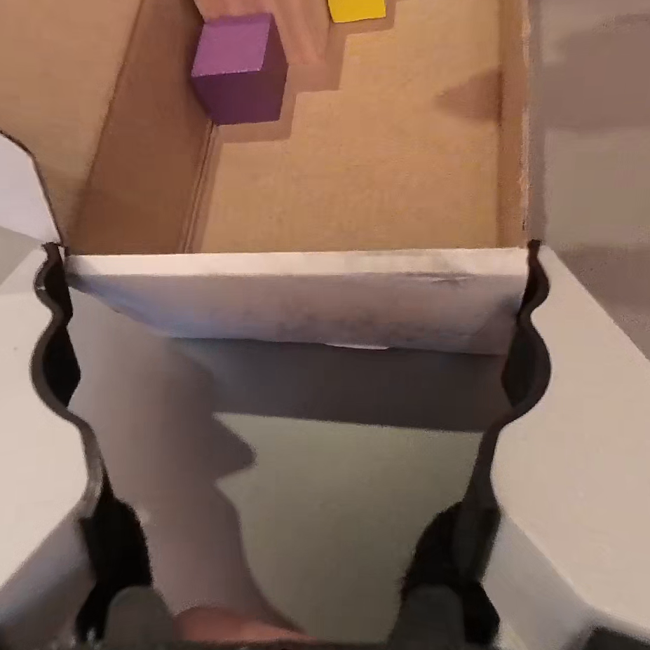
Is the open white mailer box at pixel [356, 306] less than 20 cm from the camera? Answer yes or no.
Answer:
Yes.
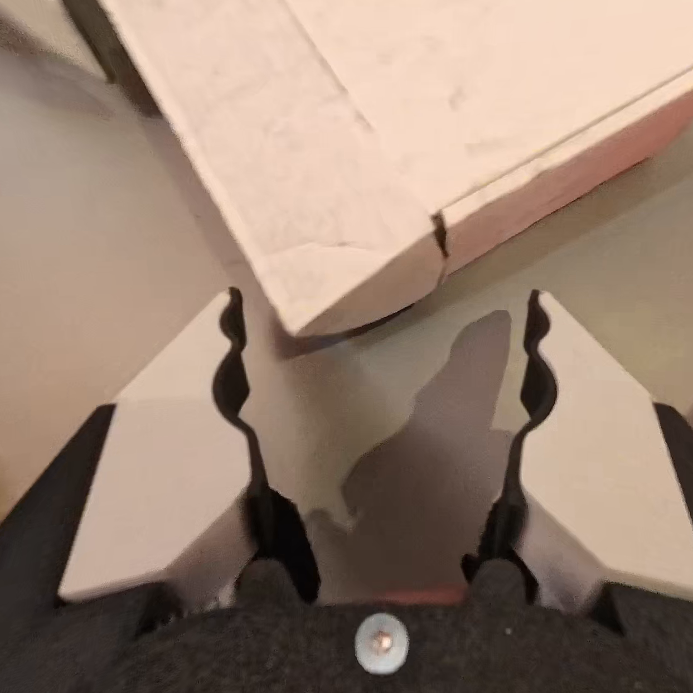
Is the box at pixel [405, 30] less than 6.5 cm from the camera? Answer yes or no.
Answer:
No.
